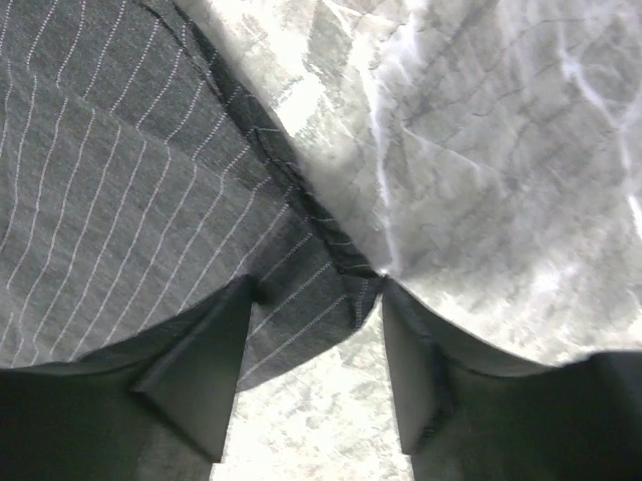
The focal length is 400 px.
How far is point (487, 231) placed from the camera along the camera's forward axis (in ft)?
0.45

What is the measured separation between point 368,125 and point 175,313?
0.14 metres

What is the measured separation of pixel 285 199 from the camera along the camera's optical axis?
5.83 inches

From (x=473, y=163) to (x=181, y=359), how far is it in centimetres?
10.2

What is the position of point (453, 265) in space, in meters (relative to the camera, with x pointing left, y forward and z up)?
(-0.046, 0.146, -0.010)

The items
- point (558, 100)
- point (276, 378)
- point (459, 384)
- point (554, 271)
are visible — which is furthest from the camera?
point (276, 378)

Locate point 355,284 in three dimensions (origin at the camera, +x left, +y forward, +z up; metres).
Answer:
(-0.010, 0.156, -0.018)

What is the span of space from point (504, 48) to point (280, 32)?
67mm

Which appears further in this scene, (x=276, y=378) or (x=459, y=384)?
(x=276, y=378)

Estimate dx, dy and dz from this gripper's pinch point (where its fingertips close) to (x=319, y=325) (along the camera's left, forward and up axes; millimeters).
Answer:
(-1, 20, -19)

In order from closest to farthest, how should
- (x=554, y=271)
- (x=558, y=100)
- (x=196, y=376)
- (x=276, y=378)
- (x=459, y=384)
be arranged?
(x=459, y=384) → (x=196, y=376) → (x=558, y=100) → (x=554, y=271) → (x=276, y=378)

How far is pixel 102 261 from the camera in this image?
0.19 meters

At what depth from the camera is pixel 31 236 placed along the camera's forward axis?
0.643ft

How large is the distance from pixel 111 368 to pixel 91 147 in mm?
128

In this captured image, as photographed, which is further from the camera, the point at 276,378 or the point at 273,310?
the point at 276,378

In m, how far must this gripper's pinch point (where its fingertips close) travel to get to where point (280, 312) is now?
0.03

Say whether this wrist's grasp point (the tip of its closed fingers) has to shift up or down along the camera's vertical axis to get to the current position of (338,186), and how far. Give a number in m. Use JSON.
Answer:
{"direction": "up", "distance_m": 0.037}

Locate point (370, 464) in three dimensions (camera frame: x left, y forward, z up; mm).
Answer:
(-23, 221, -128)

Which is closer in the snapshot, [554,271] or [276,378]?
[554,271]

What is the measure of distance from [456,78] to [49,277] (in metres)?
0.22

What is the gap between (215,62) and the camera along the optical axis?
0.429ft

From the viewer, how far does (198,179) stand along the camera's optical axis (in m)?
0.16

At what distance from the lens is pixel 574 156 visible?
0.12 meters

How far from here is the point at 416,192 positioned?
0.447 feet

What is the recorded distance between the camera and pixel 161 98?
14.3 centimetres

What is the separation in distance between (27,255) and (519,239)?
0.23 meters

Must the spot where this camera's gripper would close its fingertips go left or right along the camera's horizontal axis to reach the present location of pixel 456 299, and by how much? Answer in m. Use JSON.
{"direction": "right", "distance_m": 0.055}
